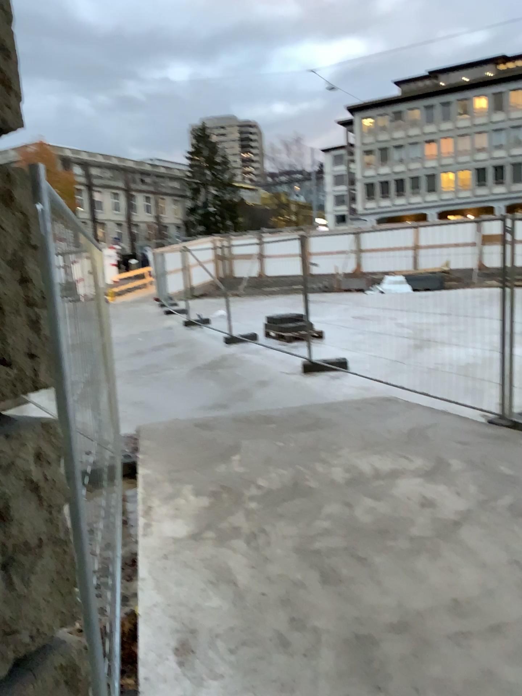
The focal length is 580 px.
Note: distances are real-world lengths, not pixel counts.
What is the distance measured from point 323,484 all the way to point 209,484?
807 millimetres

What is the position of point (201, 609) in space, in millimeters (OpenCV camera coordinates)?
(-250, 1146, 2461)

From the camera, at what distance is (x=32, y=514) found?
115 centimetres

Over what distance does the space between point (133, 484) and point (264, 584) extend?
6.25ft

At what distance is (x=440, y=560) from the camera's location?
277 cm

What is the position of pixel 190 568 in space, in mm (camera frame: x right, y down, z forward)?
(-342, 1120, 2836)

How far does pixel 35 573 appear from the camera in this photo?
3.85 ft

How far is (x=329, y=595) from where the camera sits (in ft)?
8.23

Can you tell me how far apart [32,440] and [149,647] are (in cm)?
148

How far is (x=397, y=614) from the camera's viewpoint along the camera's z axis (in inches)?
92.4

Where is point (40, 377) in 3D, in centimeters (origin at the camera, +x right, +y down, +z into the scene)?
(-44, 7, 115)

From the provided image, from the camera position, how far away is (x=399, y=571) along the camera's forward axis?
2691 millimetres

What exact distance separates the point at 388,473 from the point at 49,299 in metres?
3.25

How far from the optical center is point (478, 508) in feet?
11.0

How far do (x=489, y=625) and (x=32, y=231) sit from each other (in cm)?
217

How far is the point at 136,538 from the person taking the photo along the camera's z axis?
10.8ft

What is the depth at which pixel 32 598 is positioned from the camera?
1161 mm
